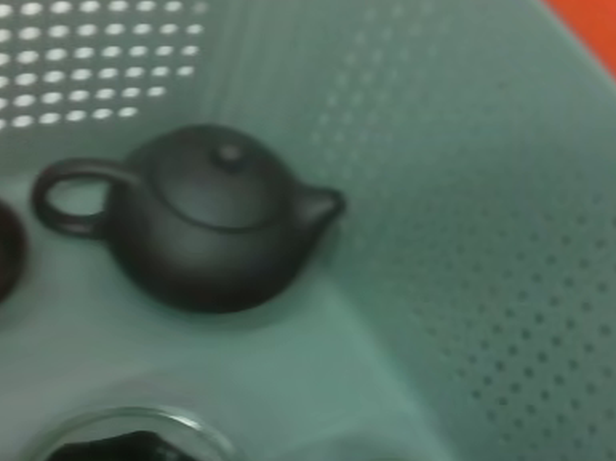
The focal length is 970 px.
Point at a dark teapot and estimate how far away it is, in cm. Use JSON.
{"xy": [207, 220], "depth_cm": 36.1}
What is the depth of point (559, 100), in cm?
30.9
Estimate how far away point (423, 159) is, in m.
0.362
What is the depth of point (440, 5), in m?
0.333
